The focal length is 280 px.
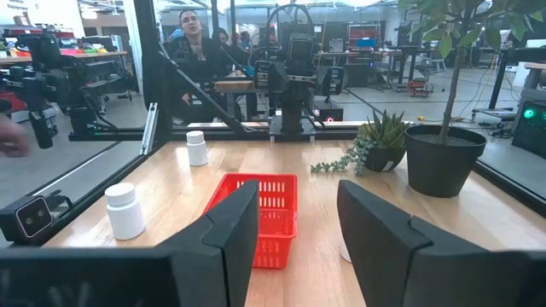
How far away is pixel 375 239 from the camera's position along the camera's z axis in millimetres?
74

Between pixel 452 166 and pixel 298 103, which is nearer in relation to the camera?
pixel 452 166

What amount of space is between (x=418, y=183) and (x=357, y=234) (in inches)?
17.74

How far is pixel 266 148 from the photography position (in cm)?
69.3

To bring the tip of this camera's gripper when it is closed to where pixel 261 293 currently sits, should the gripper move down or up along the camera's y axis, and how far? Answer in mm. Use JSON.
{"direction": "down", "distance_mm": 130}

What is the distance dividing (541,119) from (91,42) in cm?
526.9

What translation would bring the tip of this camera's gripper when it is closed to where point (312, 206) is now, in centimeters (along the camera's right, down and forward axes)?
(5.7, 6.8, 34.4)

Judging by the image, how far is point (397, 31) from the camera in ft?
13.196

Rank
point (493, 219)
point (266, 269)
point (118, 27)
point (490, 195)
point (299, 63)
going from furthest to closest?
point (118, 27) → point (299, 63) → point (490, 195) → point (493, 219) → point (266, 269)

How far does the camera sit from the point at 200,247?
0.194 feet

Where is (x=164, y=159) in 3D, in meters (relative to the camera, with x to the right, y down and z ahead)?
(-0.249, 0.014, 0.639)

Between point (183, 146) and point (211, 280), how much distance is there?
70.1 cm

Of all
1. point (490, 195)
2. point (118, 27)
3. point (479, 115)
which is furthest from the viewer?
point (118, 27)

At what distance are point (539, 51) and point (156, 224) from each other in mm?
4022

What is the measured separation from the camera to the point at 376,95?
407.2cm

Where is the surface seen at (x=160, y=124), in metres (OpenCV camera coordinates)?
(-0.295, -0.079, 0.734)

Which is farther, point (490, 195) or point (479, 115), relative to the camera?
point (479, 115)

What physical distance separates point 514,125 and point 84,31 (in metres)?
5.438

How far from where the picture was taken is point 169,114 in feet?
2.453

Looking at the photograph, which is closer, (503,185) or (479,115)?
(503,185)

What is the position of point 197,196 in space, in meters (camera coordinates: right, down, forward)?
(-0.130, 0.075, 0.484)

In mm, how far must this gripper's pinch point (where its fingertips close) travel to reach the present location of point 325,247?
281

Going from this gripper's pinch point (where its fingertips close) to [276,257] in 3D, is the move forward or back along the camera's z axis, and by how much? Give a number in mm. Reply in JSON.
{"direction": "forward", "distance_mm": 203}

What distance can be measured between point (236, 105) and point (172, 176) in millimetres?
1585

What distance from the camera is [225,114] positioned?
0.739 meters

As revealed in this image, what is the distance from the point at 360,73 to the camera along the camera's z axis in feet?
13.934

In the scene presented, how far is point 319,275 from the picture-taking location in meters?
0.317
